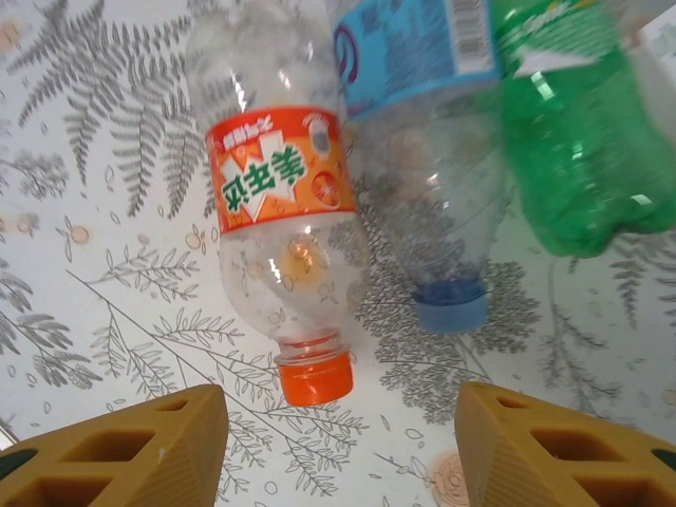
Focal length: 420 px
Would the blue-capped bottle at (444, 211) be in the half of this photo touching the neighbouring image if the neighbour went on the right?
yes
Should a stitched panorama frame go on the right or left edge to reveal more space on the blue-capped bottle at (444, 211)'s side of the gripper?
right
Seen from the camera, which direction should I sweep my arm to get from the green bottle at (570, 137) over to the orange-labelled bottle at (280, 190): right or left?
left
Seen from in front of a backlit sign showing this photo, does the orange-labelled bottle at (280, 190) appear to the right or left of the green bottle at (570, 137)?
left
